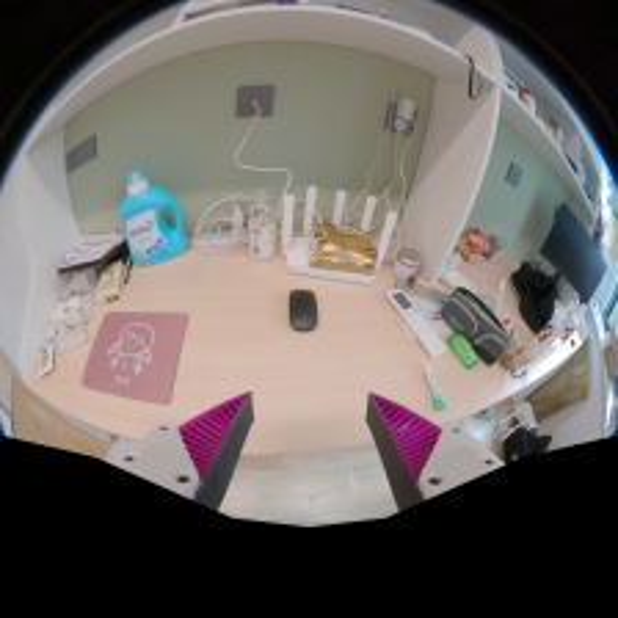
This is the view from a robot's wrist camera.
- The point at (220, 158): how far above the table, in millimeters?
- 248 millimeters
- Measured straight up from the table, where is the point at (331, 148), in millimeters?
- 278 millimeters
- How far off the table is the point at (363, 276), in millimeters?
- 28 millimeters
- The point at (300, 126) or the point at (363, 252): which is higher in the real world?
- The point at (300, 126)
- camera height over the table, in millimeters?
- 393 millimeters
